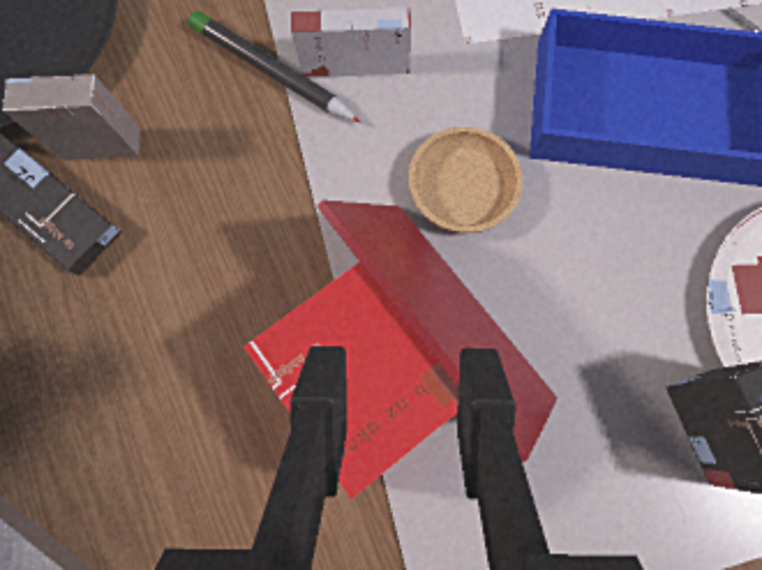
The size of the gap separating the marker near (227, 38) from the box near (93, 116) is 8.0 cm.
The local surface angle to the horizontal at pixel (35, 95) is 2°.
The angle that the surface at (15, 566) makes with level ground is 0°.
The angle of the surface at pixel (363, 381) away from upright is 90°.
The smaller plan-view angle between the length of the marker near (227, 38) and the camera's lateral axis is 35°.
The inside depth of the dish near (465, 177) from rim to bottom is 1.3 cm.
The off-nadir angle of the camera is 14°.
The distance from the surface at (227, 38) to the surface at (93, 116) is 11.1 cm.
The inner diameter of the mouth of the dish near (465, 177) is 6.6 cm.
